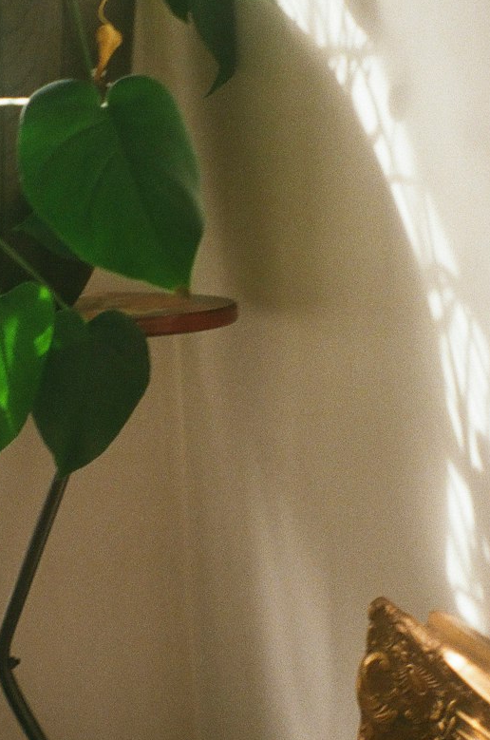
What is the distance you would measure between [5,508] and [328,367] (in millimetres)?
590

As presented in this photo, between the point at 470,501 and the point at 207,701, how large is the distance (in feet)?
2.67

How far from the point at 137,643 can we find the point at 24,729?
35 centimetres

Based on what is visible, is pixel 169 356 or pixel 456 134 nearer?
pixel 456 134

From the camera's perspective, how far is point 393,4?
3.02 feet

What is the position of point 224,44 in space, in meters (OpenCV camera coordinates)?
(-0.02, -0.32, 1.20)

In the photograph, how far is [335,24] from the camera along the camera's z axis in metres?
1.03

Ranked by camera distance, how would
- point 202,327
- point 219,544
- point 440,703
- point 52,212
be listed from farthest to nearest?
point 219,544 > point 202,327 > point 440,703 > point 52,212

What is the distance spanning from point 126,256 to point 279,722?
76 cm

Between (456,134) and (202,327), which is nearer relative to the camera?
(456,134)

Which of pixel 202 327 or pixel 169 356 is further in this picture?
pixel 169 356

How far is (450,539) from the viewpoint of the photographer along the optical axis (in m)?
0.93

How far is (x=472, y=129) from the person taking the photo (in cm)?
83

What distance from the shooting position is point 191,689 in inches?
64.7

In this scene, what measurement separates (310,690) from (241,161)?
0.54 metres

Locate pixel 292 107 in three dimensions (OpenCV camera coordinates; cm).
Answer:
(4, -24, 114)

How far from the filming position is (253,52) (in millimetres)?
1219

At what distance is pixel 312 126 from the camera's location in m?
1.10

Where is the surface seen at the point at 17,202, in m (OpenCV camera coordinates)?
(-0.19, -0.14, 1.03)

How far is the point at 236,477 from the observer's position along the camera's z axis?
1.41 m

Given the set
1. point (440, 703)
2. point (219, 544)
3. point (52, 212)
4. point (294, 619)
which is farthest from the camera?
point (219, 544)

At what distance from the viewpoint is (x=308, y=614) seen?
1232 millimetres

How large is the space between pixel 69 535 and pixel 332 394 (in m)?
0.58
